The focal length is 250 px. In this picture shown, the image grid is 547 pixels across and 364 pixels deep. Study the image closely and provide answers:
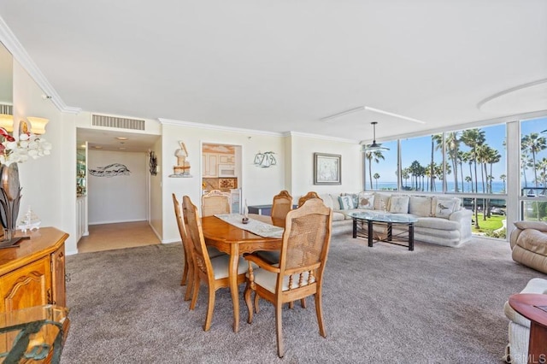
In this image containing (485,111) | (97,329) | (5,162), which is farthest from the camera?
(485,111)

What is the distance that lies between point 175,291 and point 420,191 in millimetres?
6166

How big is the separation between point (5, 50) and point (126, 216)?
6392 millimetres

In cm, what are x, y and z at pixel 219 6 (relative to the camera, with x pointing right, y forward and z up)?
(-39, 175, 125)

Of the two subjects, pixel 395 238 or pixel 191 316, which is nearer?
pixel 191 316

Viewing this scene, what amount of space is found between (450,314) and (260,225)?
1965 mm

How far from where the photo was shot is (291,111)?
4410mm

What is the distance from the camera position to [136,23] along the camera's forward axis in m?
1.92

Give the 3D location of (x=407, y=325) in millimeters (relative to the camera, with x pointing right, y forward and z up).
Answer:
(1126, 2074, -1206)

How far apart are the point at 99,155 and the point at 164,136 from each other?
3932mm

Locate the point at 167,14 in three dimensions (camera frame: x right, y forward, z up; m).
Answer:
(-0.79, 1.82, 1.24)

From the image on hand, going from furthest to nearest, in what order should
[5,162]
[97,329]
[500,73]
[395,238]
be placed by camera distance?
[395,238] > [500,73] > [97,329] > [5,162]

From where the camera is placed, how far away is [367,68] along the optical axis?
107 inches

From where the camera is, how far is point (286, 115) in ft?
15.4

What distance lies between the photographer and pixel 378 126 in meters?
5.52

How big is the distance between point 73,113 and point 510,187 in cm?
807

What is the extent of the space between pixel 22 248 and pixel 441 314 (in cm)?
332

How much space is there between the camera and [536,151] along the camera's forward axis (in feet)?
15.1

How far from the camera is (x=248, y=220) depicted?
2980mm

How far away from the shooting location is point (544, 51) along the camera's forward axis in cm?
234

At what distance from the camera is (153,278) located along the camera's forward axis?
3088mm

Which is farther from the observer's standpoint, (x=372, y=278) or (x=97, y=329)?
(x=372, y=278)

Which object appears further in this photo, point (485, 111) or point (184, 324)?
point (485, 111)
